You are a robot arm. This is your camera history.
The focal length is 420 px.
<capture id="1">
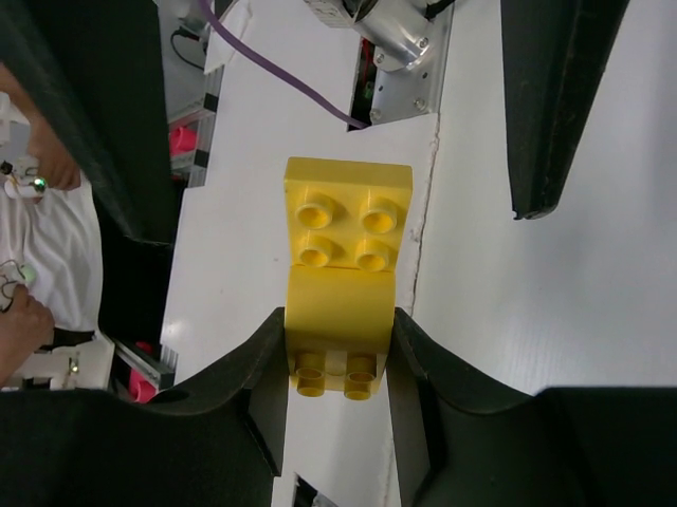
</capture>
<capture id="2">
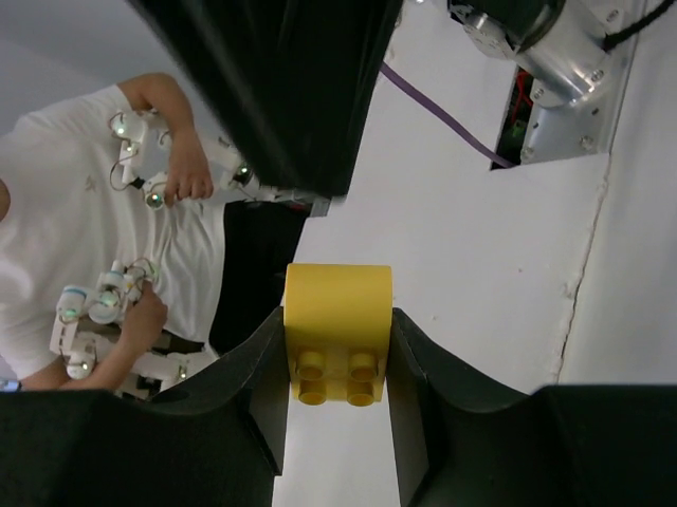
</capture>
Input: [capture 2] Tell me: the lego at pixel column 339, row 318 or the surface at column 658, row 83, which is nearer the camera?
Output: lego at pixel column 339, row 318
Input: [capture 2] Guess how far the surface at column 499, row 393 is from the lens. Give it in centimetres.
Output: 7.6
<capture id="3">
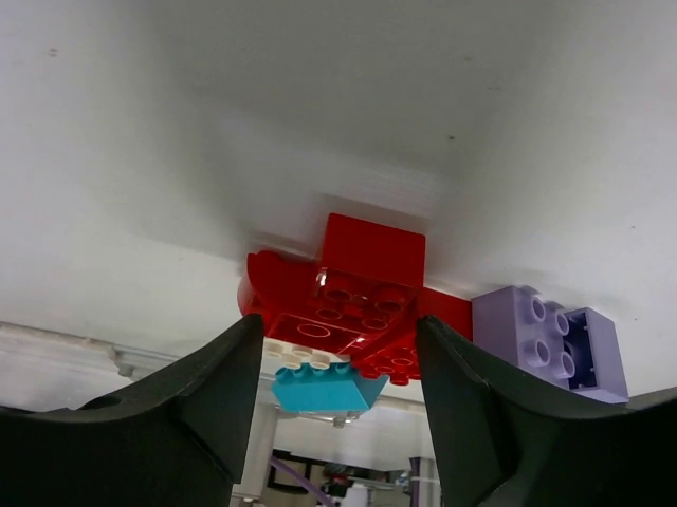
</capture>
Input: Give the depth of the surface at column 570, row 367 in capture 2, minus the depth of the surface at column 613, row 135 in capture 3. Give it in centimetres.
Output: 23.4
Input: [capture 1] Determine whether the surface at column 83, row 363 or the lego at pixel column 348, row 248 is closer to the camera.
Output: lego at pixel column 348, row 248
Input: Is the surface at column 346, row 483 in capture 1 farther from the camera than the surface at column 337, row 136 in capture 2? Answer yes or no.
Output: Yes
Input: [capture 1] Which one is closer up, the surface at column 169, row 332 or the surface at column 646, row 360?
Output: surface at column 646, row 360
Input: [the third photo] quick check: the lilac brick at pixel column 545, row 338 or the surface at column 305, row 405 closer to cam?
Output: lilac brick at pixel column 545, row 338
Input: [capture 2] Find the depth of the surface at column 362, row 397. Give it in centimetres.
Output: 13.5
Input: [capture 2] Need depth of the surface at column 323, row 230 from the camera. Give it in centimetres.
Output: 78.0
